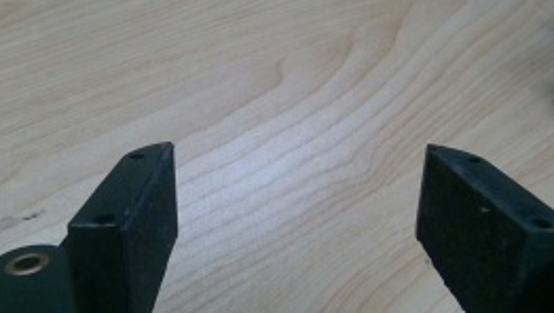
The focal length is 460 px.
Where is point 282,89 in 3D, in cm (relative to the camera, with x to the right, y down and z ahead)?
(0.2, -3.3, 22.5)

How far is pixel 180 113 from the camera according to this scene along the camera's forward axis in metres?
0.204

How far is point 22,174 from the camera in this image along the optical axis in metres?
0.171

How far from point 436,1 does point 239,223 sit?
0.207 meters

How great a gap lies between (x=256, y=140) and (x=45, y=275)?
0.146 metres

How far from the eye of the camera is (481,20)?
29.5 cm

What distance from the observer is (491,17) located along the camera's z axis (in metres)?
0.300

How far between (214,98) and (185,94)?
0.045 ft

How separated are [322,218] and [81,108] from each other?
113 mm

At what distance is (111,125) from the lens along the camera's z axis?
0.630 feet

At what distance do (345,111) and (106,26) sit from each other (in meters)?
0.126

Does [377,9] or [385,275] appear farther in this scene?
[377,9]

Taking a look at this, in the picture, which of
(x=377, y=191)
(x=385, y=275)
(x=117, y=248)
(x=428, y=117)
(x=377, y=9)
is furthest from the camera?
(x=377, y=9)

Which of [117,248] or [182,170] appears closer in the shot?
[117,248]

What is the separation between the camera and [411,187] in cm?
20.8

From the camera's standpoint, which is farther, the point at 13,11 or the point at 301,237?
the point at 13,11

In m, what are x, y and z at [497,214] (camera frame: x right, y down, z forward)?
(0.036, 0.009, 0.076)

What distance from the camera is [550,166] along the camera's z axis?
0.235 meters

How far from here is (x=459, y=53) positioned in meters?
0.271

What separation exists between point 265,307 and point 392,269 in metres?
0.054

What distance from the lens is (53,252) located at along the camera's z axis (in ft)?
0.222

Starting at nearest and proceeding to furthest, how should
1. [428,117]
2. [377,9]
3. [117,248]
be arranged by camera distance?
[117,248] < [428,117] < [377,9]

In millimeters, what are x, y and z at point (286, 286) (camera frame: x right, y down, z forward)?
(3, 48, 171)
